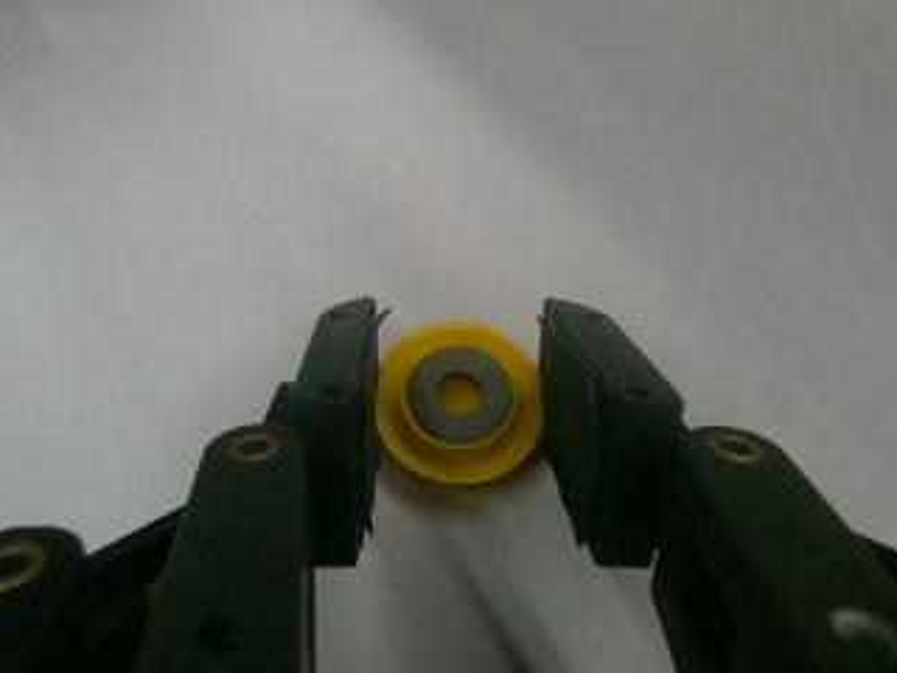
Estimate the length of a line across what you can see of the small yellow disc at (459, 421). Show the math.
True size ≈ 2.5 cm
Edges: (459, 321), (459, 483)
Size in pixels = 483 - 321 = 162 px
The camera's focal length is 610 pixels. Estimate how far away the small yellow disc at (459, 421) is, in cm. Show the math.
Distance = focal length × true size / size in pixels = 610 × 2.5 / 162 = 9.4 cm
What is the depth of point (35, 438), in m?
0.106
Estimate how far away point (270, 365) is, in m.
0.114
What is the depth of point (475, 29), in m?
0.164
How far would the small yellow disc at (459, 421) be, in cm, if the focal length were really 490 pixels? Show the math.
Distance = focal length × true size / size in pixels = 490 × 2.5 / 162 = 7.6 cm
